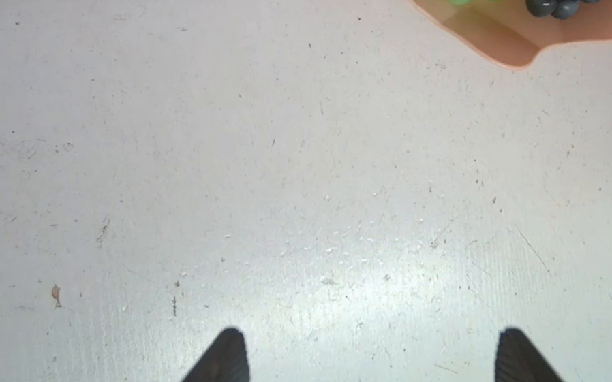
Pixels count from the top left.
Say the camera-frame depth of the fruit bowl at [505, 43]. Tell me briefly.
239 millimetres from the camera.

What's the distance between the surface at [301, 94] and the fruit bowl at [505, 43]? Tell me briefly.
That's roughly 123 millimetres.

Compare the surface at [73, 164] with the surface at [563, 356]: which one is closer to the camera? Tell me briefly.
The surface at [73, 164] is nearer the lens.

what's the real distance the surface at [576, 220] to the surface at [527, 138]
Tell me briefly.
Somewhere around 80 millimetres.

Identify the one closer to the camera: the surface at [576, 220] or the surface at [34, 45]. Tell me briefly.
I'd say the surface at [34, 45].

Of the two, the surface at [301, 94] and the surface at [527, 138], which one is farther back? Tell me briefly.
My answer is the surface at [527, 138].

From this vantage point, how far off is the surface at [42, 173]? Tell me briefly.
Roughly 250 millimetres from the viewpoint.

